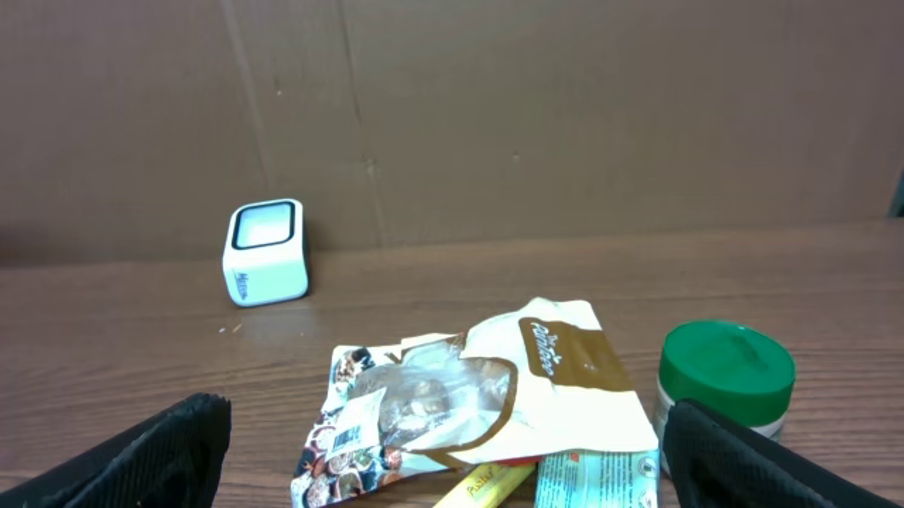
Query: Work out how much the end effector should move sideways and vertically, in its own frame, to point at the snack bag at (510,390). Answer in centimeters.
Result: 3.7 cm right; 11.8 cm down
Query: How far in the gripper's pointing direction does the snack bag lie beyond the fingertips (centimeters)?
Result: about 14.3 cm
